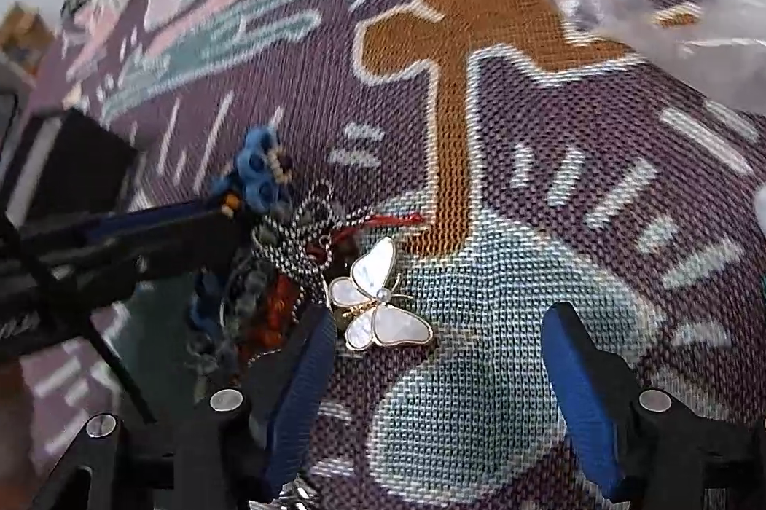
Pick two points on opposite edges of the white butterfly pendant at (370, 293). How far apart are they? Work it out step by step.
Real span ≈ 3.3 cm
Edge pixels: (356, 261), (393, 345)
Span in the image = √((393 − 356)² + (345 − 261)²) = 92 px
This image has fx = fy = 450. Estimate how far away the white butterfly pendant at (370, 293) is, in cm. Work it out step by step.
Depth = focal length × real span ÷ span in the image = 450 × 3.3 ÷ 92 = 16.1 cm
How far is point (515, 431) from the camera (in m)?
0.128
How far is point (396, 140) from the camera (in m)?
0.187
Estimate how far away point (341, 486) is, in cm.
13.4
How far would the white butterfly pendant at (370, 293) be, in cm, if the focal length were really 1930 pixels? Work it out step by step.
Depth = focal length × real span ÷ span in the image = 1930 × 3.3 ÷ 92 = 69.2 cm
